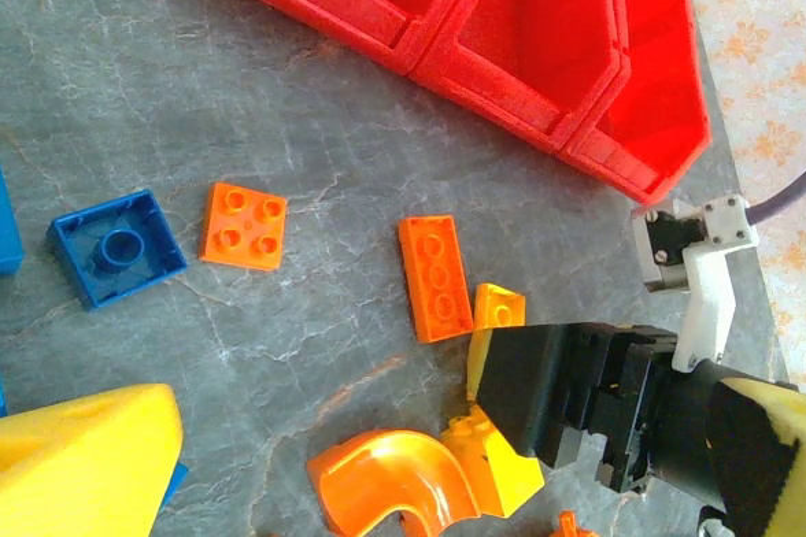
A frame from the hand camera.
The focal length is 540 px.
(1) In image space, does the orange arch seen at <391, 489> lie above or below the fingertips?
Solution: Below.
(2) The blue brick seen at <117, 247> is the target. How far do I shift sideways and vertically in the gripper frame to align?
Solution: 11.2 centimeters left, 2.1 centimeters down.
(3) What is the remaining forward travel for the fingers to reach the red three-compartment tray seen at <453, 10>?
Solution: 21.5 centimeters.
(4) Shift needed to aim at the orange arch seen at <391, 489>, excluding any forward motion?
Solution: 2.0 centimeters left, 14.1 centimeters down.
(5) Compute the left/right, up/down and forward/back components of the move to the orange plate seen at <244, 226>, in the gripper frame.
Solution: 8.1 centimeters left, 3.2 centimeters down, 12.8 centimeters forward.
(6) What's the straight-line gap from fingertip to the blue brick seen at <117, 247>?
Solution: 14.6 centimeters.
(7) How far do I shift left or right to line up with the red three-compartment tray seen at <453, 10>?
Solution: 0.6 centimeters right.
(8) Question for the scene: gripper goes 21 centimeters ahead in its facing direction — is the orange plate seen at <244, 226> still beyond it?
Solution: No.
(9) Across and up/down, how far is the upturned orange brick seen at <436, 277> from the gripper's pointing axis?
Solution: 0.1 centimeters left, 8.6 centimeters down.
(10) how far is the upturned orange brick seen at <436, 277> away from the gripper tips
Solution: 19.4 centimeters.
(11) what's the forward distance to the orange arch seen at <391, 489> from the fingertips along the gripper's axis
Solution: 8.8 centimeters.
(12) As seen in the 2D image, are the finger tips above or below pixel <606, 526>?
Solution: Above.
